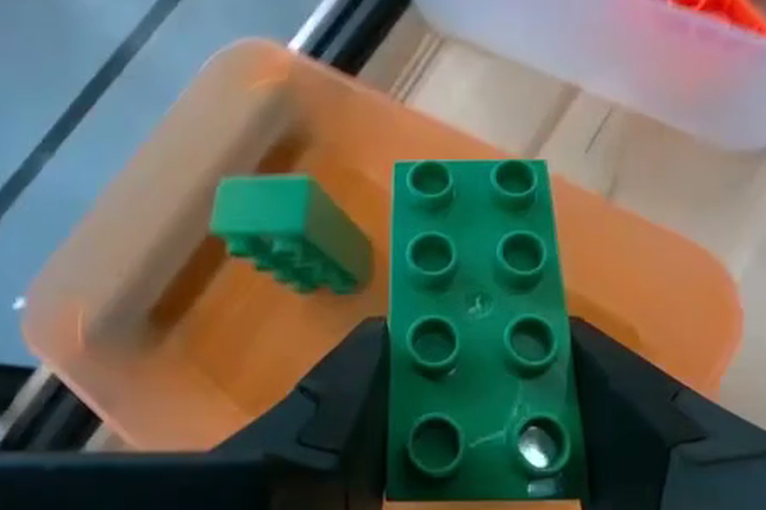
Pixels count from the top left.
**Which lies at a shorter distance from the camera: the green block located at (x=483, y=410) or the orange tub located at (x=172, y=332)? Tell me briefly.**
Closer: the green block

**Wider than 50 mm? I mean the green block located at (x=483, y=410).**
No.

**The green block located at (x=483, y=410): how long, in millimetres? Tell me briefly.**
60 mm or so.

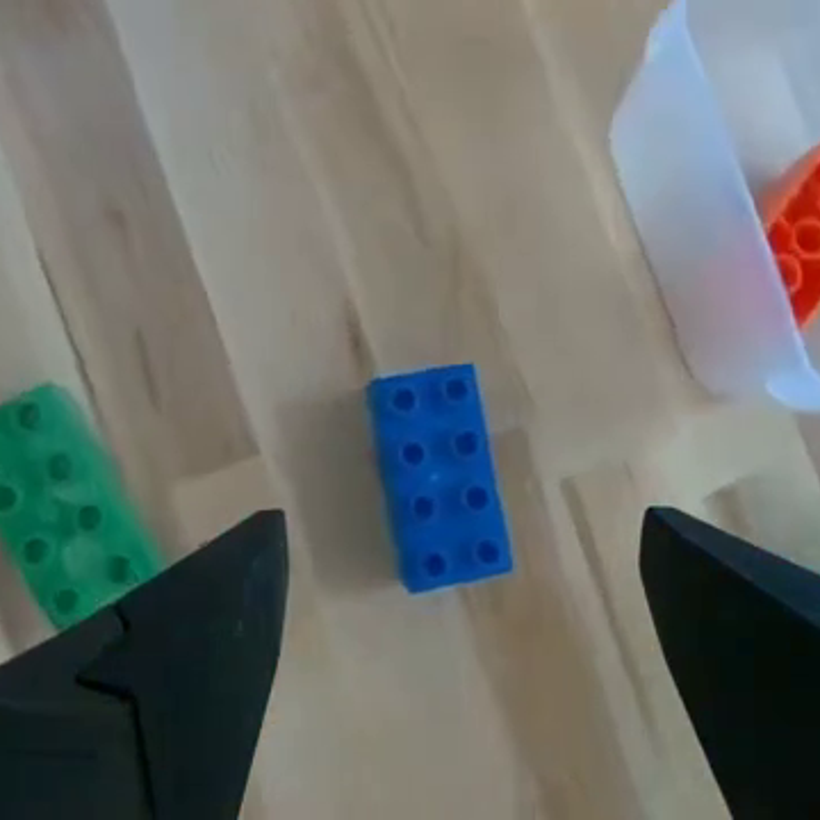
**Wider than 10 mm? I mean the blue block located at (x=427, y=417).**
Yes.

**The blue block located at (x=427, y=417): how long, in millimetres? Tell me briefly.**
63 mm or so.

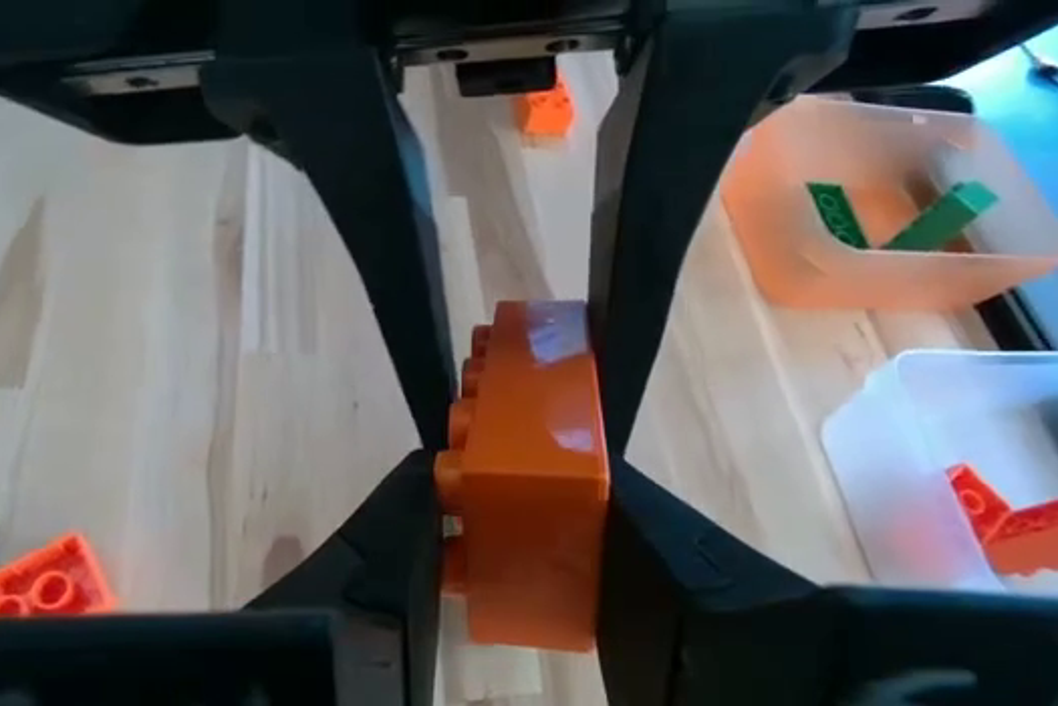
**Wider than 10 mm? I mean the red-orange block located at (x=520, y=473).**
Yes.

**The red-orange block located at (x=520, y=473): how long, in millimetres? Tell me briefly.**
61 mm or so.

